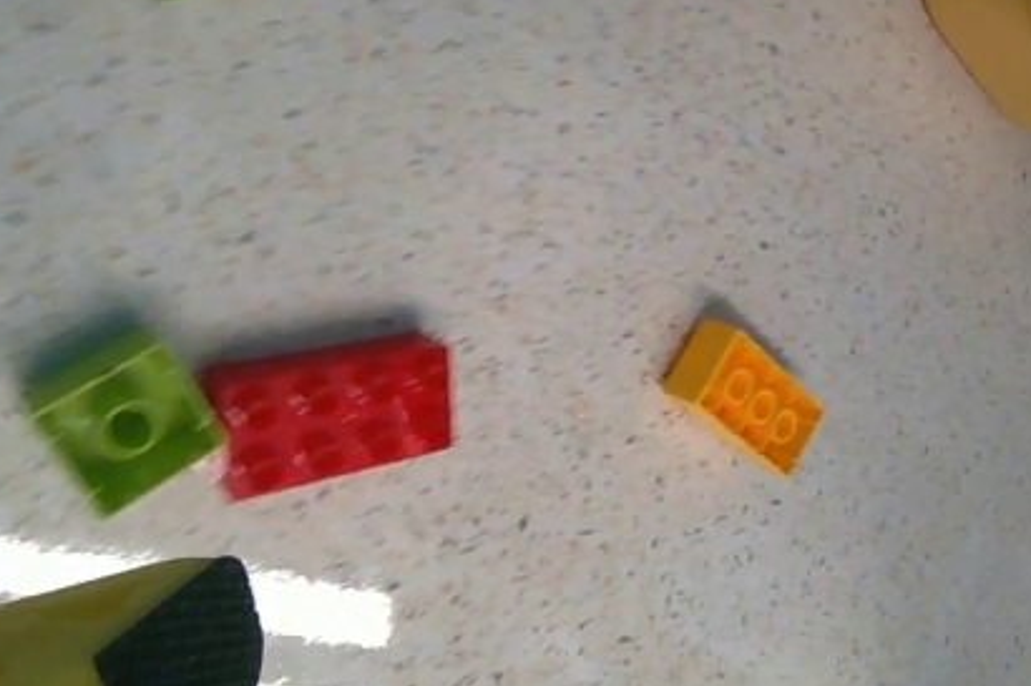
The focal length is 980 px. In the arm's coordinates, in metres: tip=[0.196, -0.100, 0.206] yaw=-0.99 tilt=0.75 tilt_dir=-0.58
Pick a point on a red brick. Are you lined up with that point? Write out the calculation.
Red brick: pixel (328, 413)
Going straight down, the gripper lands at: (145, 274)
Offset right in the picture ≈ 0.036 m
Offset up in the picture ≈ -0.039 m
Picture right, in the arm's axes = (cos(yaw), sin(yaw)) = (cos(-0.99), sin(-0.99)) = (0.549, -0.836)
Picture up, in the arm's axes = (-sin(yaw), cos(yaw)) = (0.836, 0.549)
Move = offset right * picture right + offset up * picture up = 0.036 * (0.549, -0.836) + (-0.039) * (0.836, 0.549) = (-0.013, -0.052) m
Target = tip + move = (0.196, -0.100) + (-0.013, -0.052) = (0.183, -0.152) m
Length of the move = sqrt((-0.013)^2 + (-0.052)^2) = 0.054 m
Lined up (within 0.02 m)? 0.054 >= 0.02, so no
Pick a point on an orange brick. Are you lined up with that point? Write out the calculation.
Orange brick: pixel (745, 398)
Going straight down, the gripper lands at: (145, 274)
Offset right in the picture ≈ 0.188 m
Offset up in the picture ≈ -0.069 m
Picture right, in the arm's axes = (cos(yaw), sin(yaw)) = (cos(-0.99), sin(-0.99)) = (0.549, -0.836)
Picture up, in the arm's axes = (-sin(yaw), cos(yaw)) = (0.836, 0.549)
Move = offset right * picture right + offset up * picture up = 0.188 * (0.549, -0.836) + (-0.069) * (0.836, 0.549) = (0.046, -0.195) m
Target = tip + move = (0.196, -0.100) + (0.046, -0.195) = (0.242, -0.295) m
Length of the move = sqrt(0.046^2 + (-0.195)^2) = 0.200 m
Lined up (within 0.02 m)? 0.200 >= 0.02, so no
